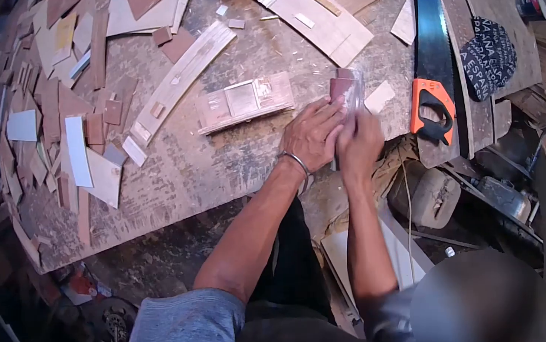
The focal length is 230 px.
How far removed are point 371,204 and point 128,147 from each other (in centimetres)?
48.7

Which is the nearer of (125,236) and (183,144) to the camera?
(183,144)

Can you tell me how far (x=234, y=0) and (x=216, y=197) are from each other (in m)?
0.40

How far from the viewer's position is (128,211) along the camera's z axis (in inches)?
17.89

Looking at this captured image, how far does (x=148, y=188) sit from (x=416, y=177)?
1094 mm

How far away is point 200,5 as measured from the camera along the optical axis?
34.4 cm

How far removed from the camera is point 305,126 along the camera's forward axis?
0.38 metres

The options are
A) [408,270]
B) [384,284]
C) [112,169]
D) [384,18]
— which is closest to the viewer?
[384,284]

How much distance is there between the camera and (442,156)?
467 millimetres

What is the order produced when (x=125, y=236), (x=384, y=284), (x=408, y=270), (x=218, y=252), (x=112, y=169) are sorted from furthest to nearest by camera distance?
(x=408, y=270)
(x=125, y=236)
(x=112, y=169)
(x=384, y=284)
(x=218, y=252)

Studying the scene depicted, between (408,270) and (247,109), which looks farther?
(408,270)

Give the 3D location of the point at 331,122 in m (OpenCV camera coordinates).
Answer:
(0.101, -0.085, 0.384)

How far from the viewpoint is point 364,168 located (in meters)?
0.36

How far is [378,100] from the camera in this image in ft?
1.34

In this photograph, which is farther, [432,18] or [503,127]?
[503,127]

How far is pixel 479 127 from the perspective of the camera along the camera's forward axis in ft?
1.38

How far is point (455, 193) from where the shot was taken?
2.837 feet

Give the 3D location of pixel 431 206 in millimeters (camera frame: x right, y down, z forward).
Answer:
(754, 176, 894)

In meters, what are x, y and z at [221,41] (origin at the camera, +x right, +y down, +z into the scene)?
(-0.101, -0.230, 0.358)

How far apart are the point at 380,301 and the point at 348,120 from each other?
318mm

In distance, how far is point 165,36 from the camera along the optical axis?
0.34 meters

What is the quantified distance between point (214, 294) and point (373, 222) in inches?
10.56

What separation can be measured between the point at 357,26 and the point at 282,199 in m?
0.35
